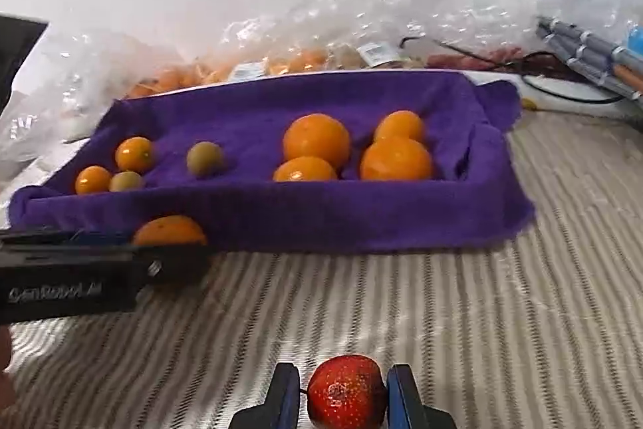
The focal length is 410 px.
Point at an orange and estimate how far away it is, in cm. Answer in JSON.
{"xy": [321, 136], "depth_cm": 24.1}
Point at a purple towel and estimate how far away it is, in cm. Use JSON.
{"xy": [473, 202], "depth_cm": 18.4}
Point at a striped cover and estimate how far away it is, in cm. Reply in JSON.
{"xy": [632, 343], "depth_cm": 14.6}
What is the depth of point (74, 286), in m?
0.111
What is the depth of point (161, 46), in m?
0.504
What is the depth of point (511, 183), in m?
0.206
